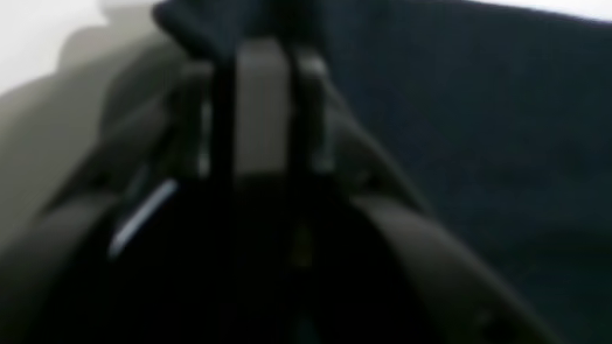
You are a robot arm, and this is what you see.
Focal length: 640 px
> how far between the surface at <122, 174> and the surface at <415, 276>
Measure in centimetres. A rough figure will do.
approx 4 centimetres
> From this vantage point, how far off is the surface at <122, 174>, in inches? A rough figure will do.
The depth is 3 inches.
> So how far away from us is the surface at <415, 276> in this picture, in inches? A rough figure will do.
It's about 3 inches away.
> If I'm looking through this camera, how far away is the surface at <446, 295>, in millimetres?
Depth: 70 millimetres.
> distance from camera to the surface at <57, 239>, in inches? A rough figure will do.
Estimated at 3 inches.
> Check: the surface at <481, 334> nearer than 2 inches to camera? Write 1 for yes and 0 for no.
0
